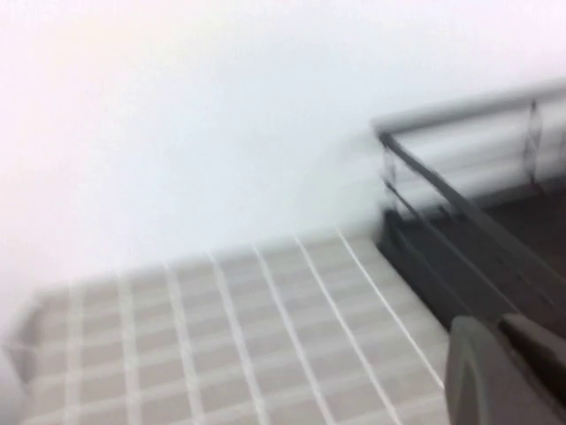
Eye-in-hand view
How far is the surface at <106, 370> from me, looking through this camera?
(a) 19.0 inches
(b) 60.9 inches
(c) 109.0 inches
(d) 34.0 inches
a
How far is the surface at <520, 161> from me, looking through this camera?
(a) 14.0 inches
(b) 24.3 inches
b
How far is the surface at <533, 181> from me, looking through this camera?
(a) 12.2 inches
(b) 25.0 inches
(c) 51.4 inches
b
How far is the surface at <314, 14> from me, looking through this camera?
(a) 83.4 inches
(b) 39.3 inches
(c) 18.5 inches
c
